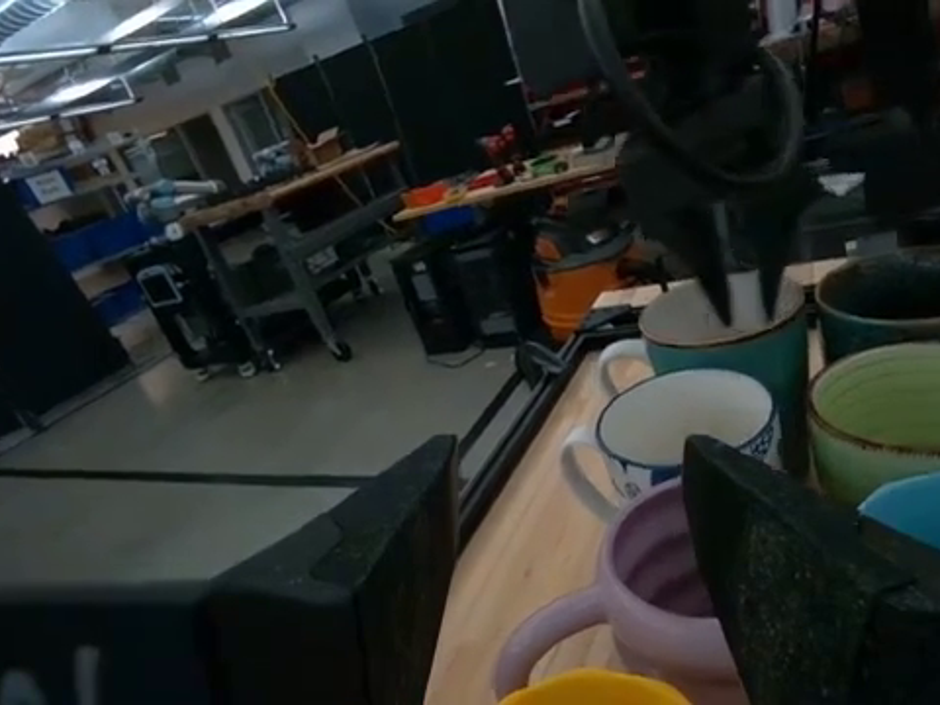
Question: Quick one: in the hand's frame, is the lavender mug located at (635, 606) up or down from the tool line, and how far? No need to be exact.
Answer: 9 centimetres down

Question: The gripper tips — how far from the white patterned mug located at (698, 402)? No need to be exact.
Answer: 21 centimetres

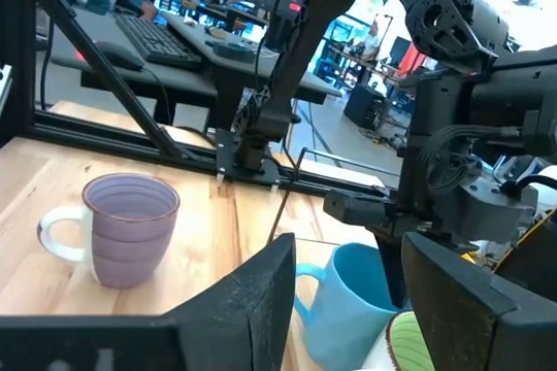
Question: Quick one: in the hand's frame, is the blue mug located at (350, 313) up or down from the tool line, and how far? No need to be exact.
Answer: 14 centimetres down

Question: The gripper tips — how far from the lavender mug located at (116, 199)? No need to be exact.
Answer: 32 centimetres

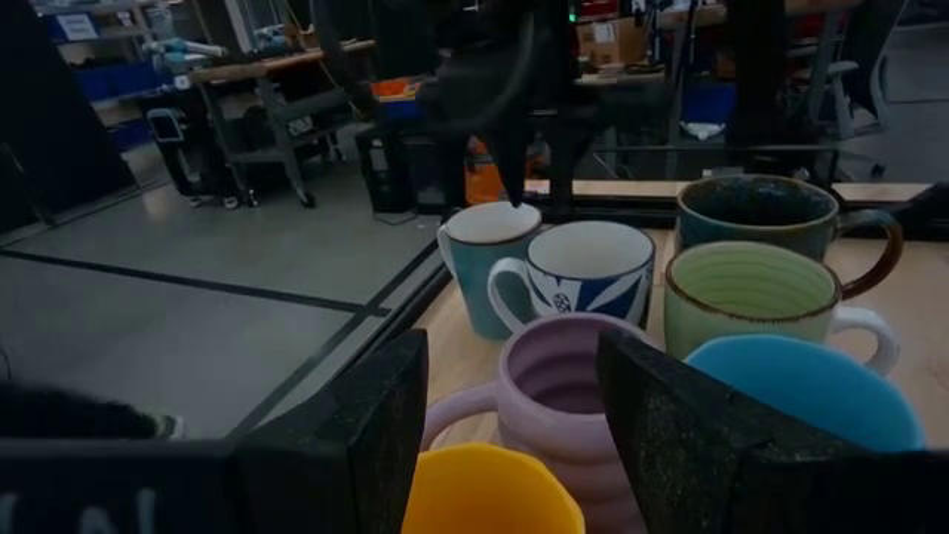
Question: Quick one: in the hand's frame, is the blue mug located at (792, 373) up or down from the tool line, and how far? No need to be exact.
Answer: 7 centimetres down

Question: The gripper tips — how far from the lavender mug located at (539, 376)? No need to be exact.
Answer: 16 centimetres

